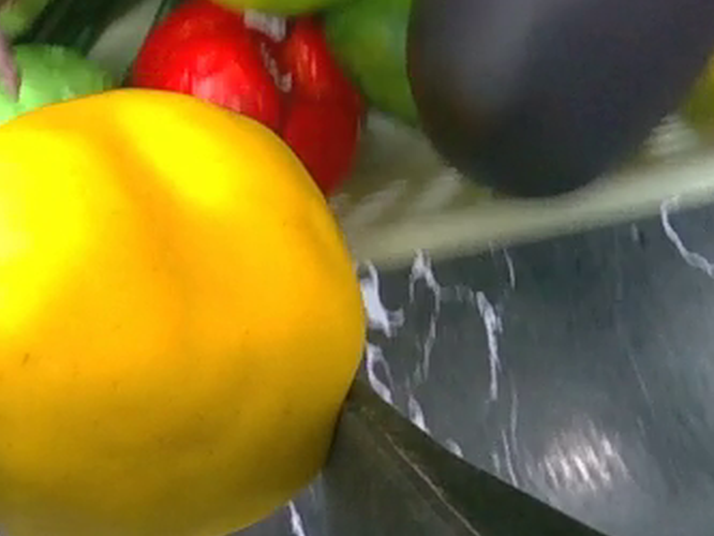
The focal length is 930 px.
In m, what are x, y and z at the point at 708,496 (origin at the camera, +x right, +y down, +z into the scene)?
(0.085, 0.057, 0.257)

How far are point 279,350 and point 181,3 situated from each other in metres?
0.127

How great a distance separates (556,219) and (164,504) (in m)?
0.084

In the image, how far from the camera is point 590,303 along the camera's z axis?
0.834 ft

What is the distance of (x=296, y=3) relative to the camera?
0.604 ft

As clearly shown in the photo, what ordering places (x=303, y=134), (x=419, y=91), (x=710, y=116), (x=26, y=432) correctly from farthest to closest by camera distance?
(x=303, y=134) → (x=710, y=116) → (x=419, y=91) → (x=26, y=432)

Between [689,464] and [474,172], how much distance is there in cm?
13.5

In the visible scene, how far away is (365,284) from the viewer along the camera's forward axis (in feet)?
0.873

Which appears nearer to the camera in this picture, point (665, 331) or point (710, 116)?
point (710, 116)

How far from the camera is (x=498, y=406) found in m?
0.265

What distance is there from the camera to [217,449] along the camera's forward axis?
0.121 metres

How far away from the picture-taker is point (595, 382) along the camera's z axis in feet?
0.847

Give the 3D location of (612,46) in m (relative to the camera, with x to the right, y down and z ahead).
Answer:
(0.034, -0.031, 0.141)

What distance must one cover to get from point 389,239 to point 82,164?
7.1cm

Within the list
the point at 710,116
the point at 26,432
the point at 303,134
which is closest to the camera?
the point at 26,432

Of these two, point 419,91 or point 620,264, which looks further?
point 620,264

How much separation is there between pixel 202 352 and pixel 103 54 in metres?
0.168

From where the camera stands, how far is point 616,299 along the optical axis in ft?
0.829

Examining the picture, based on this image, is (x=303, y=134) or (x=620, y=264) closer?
(x=303, y=134)

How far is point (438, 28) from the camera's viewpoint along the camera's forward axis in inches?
5.76

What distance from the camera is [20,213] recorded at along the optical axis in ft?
0.370

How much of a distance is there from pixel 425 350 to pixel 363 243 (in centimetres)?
9.3

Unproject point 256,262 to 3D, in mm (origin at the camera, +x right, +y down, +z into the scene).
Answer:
(-14, -1, 125)
